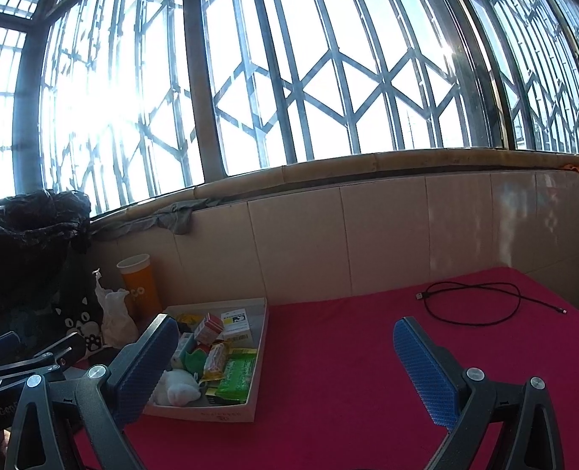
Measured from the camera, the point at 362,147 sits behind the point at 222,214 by 15.9 cm.
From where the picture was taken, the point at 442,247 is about 53.9 cm away.
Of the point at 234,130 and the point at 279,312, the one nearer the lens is the point at 279,312.
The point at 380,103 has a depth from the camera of 69.0 cm.
